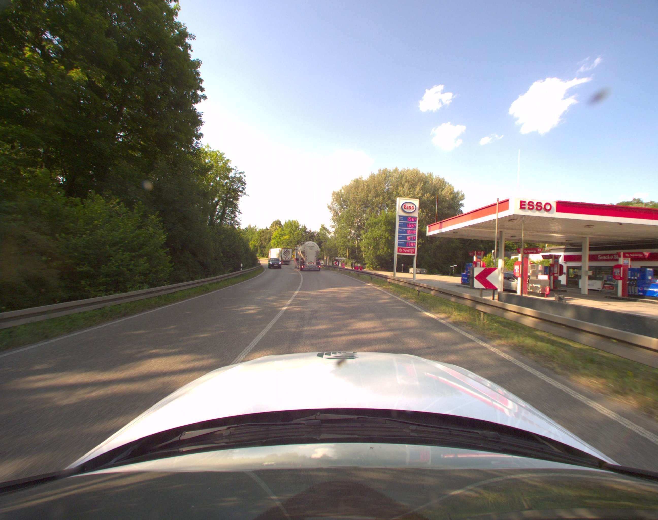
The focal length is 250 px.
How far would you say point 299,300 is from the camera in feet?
30.8

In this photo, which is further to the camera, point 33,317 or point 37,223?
point 37,223

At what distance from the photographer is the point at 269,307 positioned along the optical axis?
310 inches

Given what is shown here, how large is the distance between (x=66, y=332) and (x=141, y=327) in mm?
1438

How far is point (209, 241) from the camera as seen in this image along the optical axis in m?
16.4

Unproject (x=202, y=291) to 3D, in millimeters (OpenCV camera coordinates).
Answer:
(-6263, 1552, 11772)

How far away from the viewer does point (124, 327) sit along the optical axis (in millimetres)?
5766

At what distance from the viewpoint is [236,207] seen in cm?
4178

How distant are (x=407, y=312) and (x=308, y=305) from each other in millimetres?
3227

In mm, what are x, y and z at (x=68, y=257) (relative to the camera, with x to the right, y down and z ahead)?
(-8222, -46, 7629)

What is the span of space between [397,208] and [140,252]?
16630 mm

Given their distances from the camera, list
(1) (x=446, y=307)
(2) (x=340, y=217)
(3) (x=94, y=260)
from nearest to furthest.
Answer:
(1) (x=446, y=307) → (3) (x=94, y=260) → (2) (x=340, y=217)

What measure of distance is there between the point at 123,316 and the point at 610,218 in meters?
22.9

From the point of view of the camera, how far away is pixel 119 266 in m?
9.49

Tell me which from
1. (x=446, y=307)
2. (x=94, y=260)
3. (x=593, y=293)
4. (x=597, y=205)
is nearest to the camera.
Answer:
(x=446, y=307)

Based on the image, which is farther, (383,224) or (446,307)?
(383,224)

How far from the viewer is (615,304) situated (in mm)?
14295

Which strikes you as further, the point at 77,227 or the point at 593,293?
the point at 593,293

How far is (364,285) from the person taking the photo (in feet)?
47.6

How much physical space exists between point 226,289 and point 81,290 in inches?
218

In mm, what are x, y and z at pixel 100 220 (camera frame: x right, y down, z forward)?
(-8466, -1356, 8929)

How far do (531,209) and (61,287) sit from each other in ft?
65.7

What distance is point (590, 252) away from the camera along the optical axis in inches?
909
